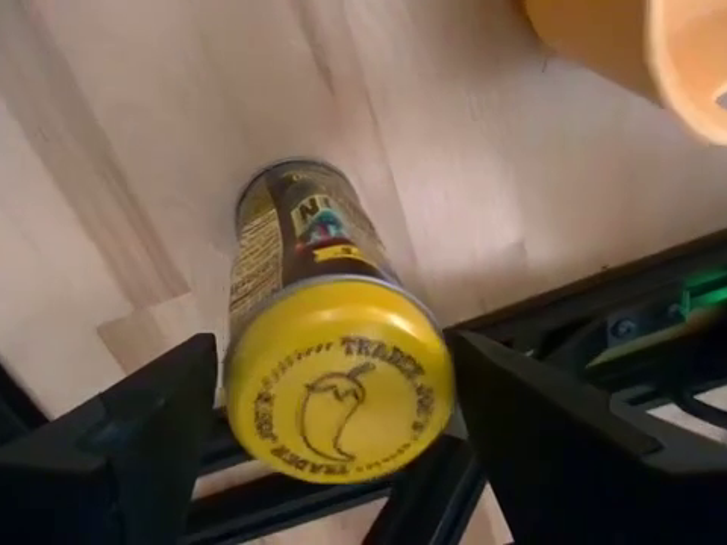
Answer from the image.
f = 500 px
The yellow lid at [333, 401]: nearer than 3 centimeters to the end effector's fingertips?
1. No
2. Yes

2

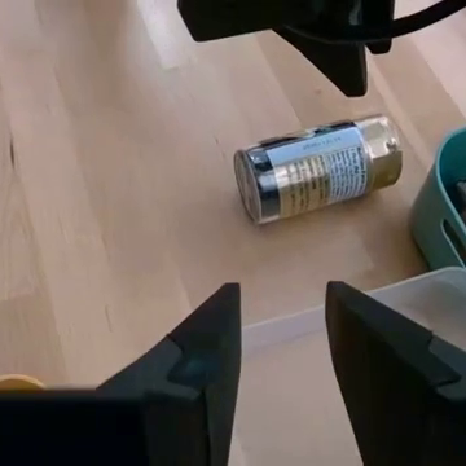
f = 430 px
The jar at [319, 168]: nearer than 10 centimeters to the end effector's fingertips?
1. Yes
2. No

2

